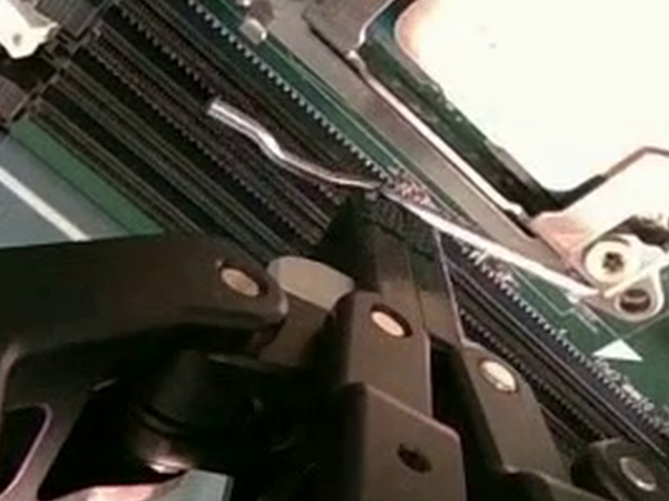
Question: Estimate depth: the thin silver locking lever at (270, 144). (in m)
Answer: 0.168 m, roughly.

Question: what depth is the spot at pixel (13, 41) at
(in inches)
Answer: It's 5.8 in away.

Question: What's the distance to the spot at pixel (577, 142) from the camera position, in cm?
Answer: About 15.1 cm.

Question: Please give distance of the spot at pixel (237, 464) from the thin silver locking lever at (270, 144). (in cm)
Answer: 7.0 cm

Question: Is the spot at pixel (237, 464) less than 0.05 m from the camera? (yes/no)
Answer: no

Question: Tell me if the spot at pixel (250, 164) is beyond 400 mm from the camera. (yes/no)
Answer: no

